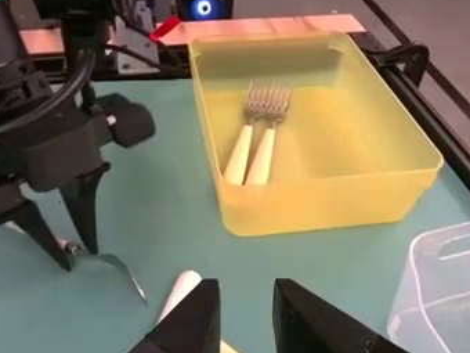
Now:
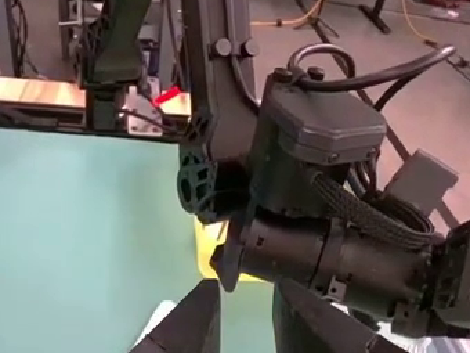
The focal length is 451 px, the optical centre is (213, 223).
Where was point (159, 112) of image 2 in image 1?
[155, 45]
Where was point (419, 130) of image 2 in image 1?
[448, 45]
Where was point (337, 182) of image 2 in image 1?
moved
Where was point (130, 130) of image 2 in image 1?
[121, 70]
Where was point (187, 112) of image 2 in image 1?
[186, 41]
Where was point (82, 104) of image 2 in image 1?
[61, 48]
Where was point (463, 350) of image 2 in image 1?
out of view
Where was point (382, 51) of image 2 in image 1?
out of view
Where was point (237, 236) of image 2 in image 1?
moved
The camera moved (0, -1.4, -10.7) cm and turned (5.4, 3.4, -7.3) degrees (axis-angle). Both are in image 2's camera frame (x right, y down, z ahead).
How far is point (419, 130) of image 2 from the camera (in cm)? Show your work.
In image 1: (448, 45)
Lens distortion: small
Without the rotation = (448, 45) rotated by (-5.4, -3.4, 7.3) degrees = (426, 124)
Parallax in x = 426 - 419 = 7 px, too small to triangulate
Estimated depth: about 275.9 cm
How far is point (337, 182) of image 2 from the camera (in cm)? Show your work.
In image 1: it moved, so can't triangulate
Estimated depth: about 24.8 cm
